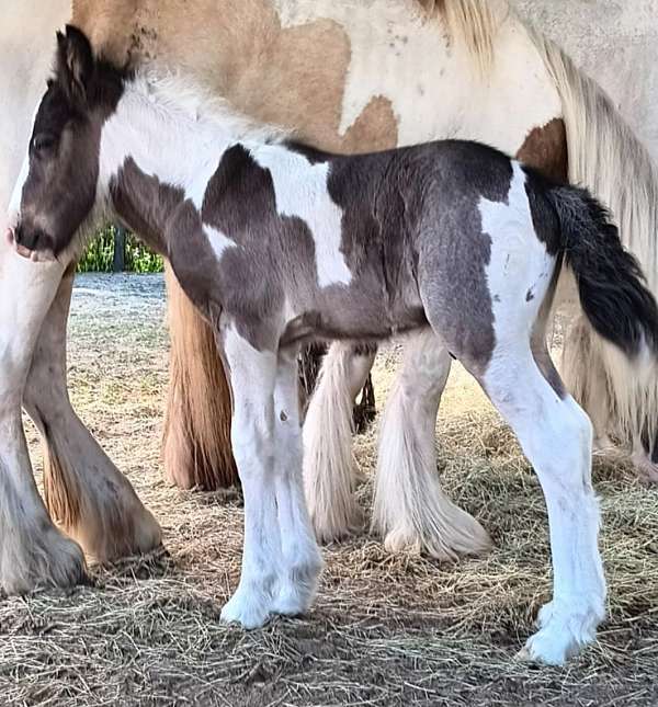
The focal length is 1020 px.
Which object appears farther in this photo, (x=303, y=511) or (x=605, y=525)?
(x=605, y=525)

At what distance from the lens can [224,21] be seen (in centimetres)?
299

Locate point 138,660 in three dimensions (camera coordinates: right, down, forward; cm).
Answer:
(-42, 69, 229)

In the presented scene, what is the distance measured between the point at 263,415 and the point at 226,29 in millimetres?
1238

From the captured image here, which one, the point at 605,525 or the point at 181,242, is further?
the point at 605,525

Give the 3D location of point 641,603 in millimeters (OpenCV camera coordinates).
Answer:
(783, 628, 2572)

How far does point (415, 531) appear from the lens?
3061 mm

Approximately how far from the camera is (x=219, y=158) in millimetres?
2453

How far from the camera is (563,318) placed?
400 centimetres

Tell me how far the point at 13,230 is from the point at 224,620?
3.56 feet

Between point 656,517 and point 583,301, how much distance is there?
1393 mm

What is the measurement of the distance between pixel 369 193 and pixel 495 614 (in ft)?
3.53

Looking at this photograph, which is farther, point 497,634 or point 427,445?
point 427,445

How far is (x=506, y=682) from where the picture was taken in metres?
2.15

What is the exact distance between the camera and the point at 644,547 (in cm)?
304

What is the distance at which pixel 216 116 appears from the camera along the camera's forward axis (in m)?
2.54

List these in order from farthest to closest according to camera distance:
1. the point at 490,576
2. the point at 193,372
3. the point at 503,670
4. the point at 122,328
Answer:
the point at 122,328, the point at 193,372, the point at 490,576, the point at 503,670

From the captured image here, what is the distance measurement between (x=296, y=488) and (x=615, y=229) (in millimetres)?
991

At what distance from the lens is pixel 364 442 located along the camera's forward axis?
15.4 feet

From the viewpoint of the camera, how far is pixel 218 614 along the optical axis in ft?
8.30

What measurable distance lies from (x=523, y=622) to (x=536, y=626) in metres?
0.07

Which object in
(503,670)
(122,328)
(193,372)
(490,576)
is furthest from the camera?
(122,328)

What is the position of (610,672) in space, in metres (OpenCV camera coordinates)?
(0.60, 0.68, 2.17)
